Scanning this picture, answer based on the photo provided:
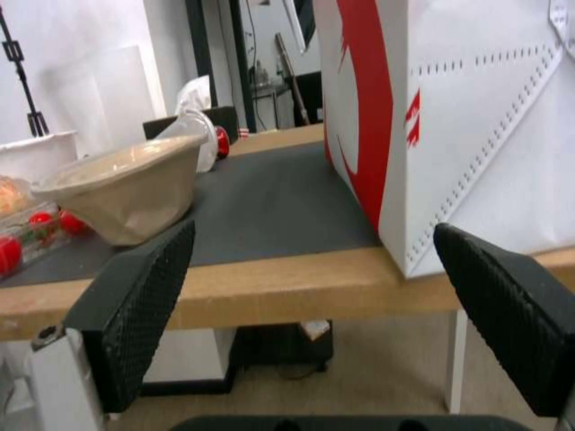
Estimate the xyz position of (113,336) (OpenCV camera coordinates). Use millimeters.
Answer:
(-42, 21, 69)

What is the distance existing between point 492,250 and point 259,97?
1.80 m

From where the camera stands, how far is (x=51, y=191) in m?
0.23

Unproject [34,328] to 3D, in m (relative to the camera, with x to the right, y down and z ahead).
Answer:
(-0.208, 0.068, 0.234)

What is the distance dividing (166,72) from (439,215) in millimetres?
881

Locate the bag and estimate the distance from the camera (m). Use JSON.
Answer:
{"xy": [473, 126], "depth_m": 0.145}

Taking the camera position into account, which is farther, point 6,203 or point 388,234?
point 6,203

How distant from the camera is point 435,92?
0.14m

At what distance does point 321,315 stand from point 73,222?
13.24 inches

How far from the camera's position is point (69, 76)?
837mm

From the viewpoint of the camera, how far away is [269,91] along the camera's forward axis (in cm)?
179.8

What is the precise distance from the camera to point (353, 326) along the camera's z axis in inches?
51.08

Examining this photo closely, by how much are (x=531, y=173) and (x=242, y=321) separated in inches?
7.15

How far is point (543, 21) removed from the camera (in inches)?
5.32

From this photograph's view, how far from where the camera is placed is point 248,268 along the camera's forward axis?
22.3cm

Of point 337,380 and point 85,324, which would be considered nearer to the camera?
point 85,324

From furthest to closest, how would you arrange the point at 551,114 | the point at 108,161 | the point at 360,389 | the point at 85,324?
1. the point at 360,389
2. the point at 108,161
3. the point at 551,114
4. the point at 85,324

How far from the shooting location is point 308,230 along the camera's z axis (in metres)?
0.26
